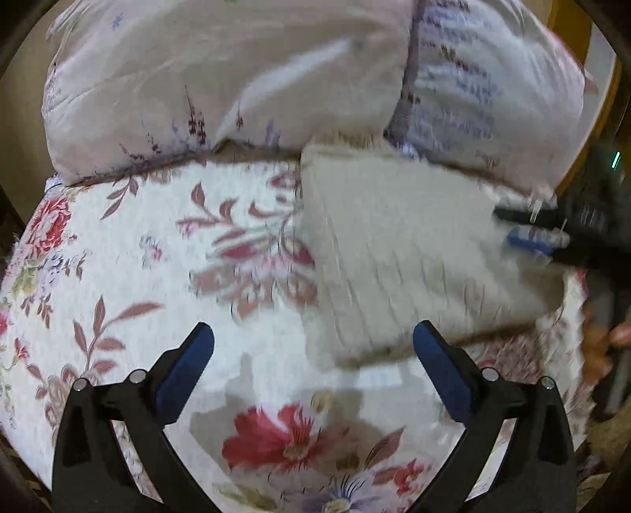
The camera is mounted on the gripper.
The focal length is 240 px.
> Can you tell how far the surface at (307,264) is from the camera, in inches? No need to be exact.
Depth: 8 inches.
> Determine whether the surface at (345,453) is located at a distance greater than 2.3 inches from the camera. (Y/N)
Y
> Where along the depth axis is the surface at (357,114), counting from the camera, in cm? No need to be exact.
25 centimetres from the camera.
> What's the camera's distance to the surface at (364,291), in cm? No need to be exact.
Its depth is about 15 centimetres.
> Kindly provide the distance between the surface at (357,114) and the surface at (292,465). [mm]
It comes to 341 millimetres.
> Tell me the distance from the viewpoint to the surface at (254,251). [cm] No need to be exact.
21 centimetres from the camera.
